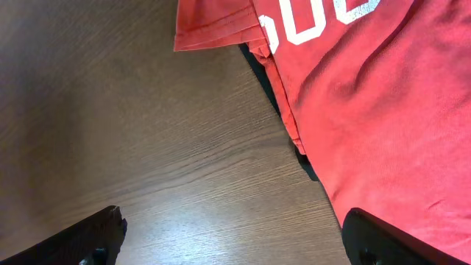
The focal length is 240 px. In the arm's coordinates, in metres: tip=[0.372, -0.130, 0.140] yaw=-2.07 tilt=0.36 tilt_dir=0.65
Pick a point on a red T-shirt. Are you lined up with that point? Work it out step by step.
Red T-shirt: pixel (366, 61)
Where the gripper would land: (284, 127)
Offset right in the picture ≈ 0.058 m
Offset up in the picture ≈ 0.061 m
Picture right, in the arm's axes = (cos(yaw), sin(yaw)) = (cos(-2.07), sin(-2.07)) = (-0.479, -0.878)
Picture up, in the arm's axes = (-sin(yaw), cos(yaw)) = (0.878, -0.479)
Move = offset right × picture right + offset up × picture up = 0.058 × (-0.479, -0.878) + 0.061 × (0.878, -0.479) = (0.026, -0.080) m
New position = tip + move = (0.372, -0.130) + (0.026, -0.080) = (0.398, -0.210) m
Length of the move = √(0.026² + (-0.080)²) = 0.084 m
Lined up (within 0.02 m)? 0.084 ≥ 0.02, so no
